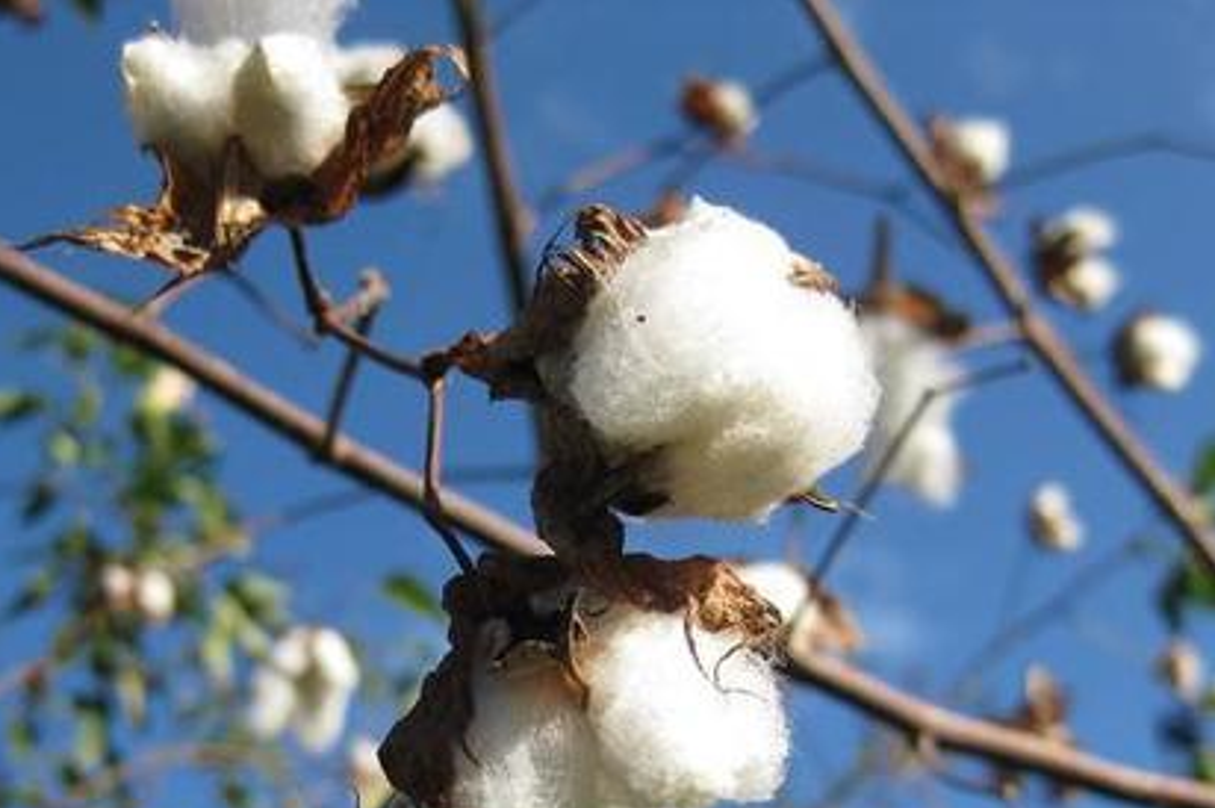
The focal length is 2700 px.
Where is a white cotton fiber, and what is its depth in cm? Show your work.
Position in the image: (718, 367)
Edge pixels: (611, 278), (838, 464)
Size in the image = sqrt((838 - 611)**2 + (464 - 278)**2) = 293 px
Actual size ~ 4.1 cm
Depth = focal length * actual size / size in the image = 2700 * 4.1 / 293 = 37.8 cm
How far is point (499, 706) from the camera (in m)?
0.395
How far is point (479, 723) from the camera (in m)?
0.394
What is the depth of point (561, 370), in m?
0.388
